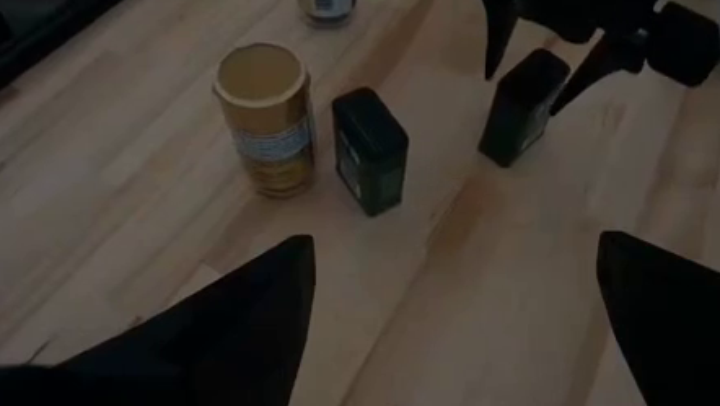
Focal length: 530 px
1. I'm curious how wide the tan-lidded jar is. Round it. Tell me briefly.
Best guess: 2 inches.
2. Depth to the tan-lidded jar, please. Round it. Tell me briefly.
Around 13 inches.
